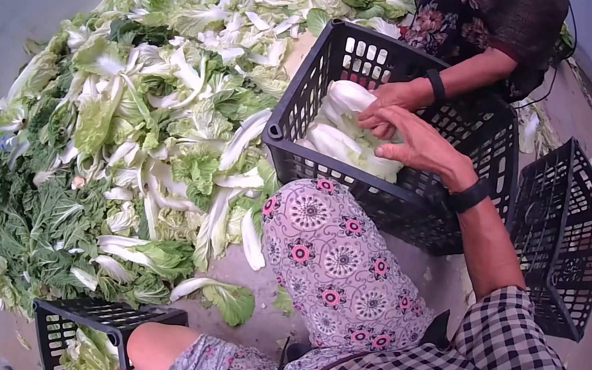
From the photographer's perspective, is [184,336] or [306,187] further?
[184,336]

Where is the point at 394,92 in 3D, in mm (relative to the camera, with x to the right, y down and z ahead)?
(188, -178, 441)

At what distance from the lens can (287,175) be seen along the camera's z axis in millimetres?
555

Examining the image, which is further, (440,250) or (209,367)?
(440,250)

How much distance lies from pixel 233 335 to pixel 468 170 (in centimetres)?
62.8

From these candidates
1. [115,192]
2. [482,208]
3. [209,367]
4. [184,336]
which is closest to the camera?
[482,208]

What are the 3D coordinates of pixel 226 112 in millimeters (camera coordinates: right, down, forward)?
(-175, -190, 625)

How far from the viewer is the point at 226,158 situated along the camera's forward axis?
62.7cm

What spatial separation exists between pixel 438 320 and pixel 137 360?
47.2cm

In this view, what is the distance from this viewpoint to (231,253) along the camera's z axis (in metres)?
0.628

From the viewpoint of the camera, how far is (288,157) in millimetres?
472

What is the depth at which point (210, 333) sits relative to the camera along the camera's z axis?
0.572 m

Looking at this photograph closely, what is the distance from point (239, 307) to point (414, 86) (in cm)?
63.6

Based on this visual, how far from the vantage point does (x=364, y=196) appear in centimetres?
46.8

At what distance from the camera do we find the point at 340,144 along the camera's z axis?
0.540 meters

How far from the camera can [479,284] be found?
26.4 centimetres

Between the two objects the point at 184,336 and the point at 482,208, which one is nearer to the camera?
the point at 482,208

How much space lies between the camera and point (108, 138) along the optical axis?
52.7cm

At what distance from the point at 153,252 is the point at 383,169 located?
568 mm

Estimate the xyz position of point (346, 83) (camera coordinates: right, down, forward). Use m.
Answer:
(0.105, -0.211, 0.497)

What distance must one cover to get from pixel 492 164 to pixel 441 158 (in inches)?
12.60

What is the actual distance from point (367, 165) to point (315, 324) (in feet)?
1.126

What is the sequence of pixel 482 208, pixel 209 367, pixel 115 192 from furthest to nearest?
1. pixel 115 192
2. pixel 209 367
3. pixel 482 208
